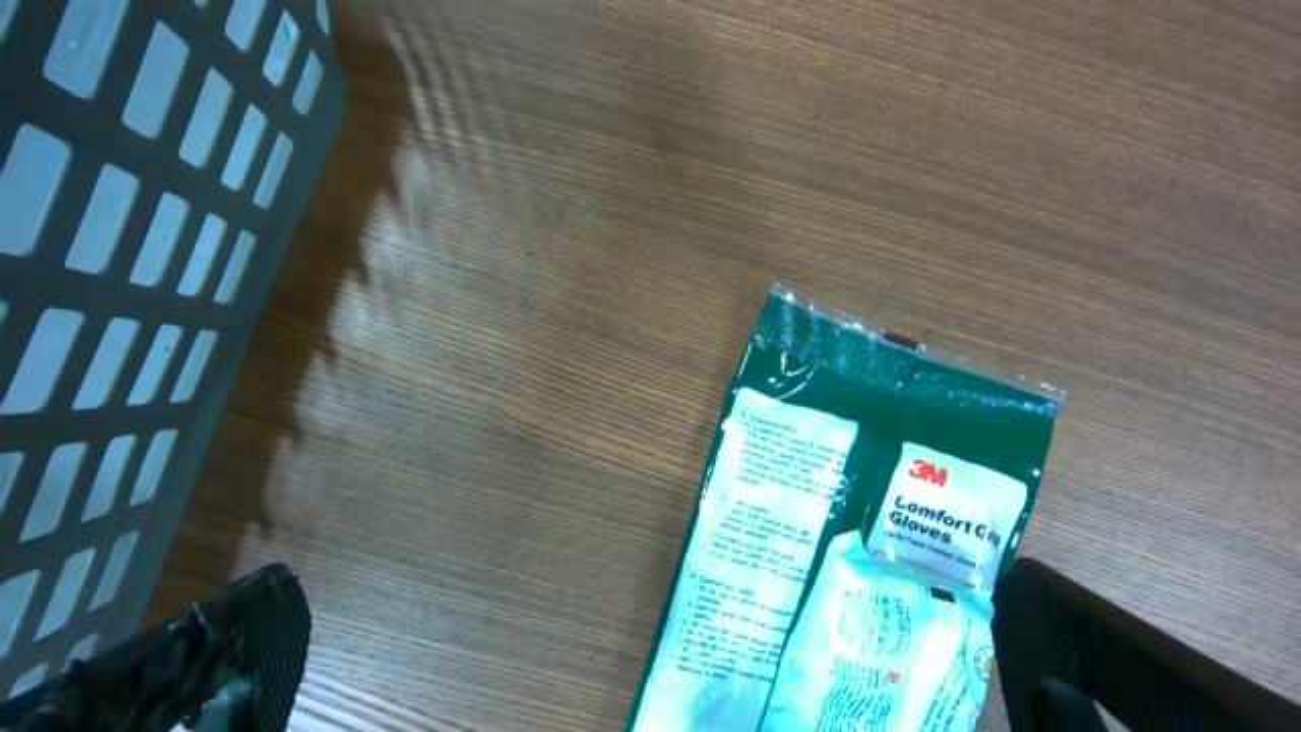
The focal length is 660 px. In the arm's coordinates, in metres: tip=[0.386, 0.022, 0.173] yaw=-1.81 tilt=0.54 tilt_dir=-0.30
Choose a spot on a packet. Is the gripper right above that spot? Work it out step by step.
Packet: at (875, 470)
Spot straight below the gripper: (633, 484)
Gap right in the image ≈ 0.099 m
Gap up in the image ≈ 0.008 m
Image right, in the arm's axes = (cos(yaw), sin(yaw)) = (cos(-1.81), sin(-1.81)) = (-0.237, -0.972)
Image up, in the arm's axes = (-sin(yaw), cos(yaw)) = (0.972, -0.237)
Move = gap right × image right + gap up × image up = 0.099 × (-0.237, -0.972) + 0.008 × (0.972, -0.237) = (-0.016, -0.098) m
Goal = tip + move = (0.386, 0.022) + (-0.016, -0.098) = (0.370, -0.076) m
Length of the move = √((-0.016)² + (-0.098)²) = 0.099 m
Lined up (within 0.02 m)? 0.099 ≥ 0.02, so no
